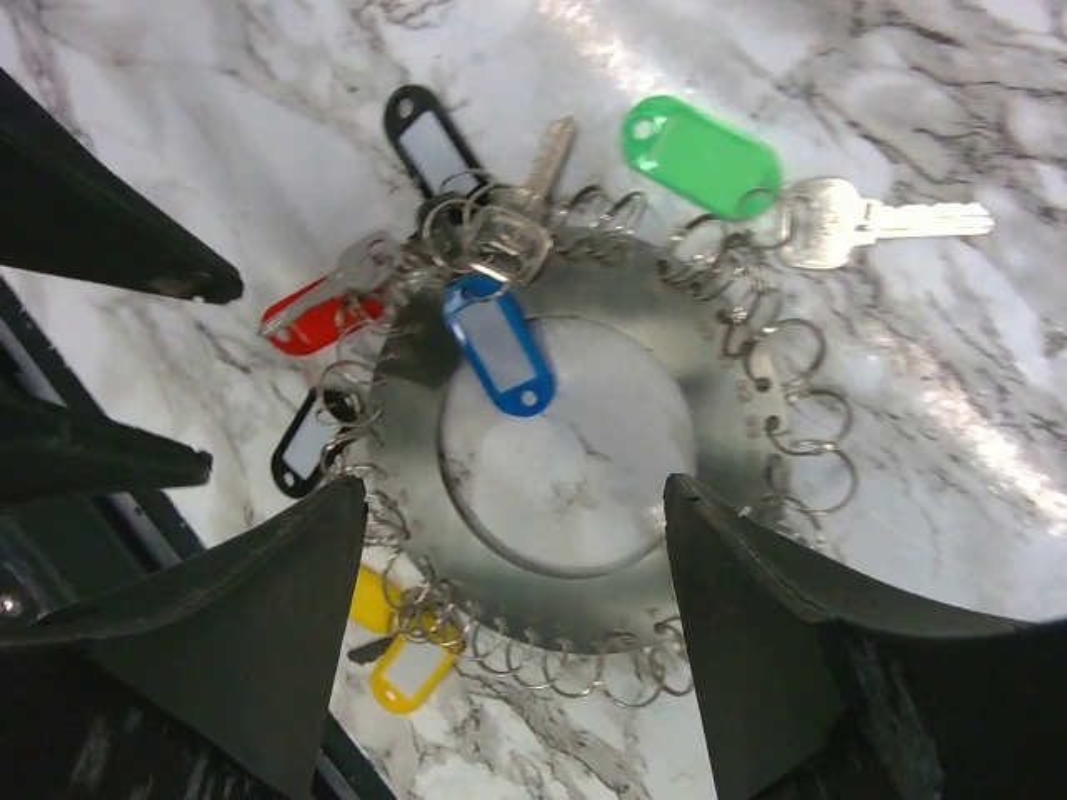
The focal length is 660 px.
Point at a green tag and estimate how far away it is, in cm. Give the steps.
Position in the image: (694, 154)
Edges: (625, 118), (777, 198)
Apparent size = sqrt((777 - 625)^2 + (198 - 118)^2) = 172 px
Actual size: about 5.0 cm
Depth = focal length * actual size / apparent size = 660 * 5.0 / 172 = 19.2 cm
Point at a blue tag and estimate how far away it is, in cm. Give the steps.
Position in the image: (490, 329)
Edges: (463, 279), (539, 412)
Apparent size = sqrt((539 - 463)^2 + (412 - 279)^2) = 153 px
Actual size: about 4.9 cm
Depth = focal length * actual size / apparent size = 660 * 4.9 / 153 = 21.1 cm
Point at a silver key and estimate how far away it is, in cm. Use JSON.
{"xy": [827, 220], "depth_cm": 18.1}
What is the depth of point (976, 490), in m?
0.18
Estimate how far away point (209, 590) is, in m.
0.08
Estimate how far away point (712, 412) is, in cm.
19.9
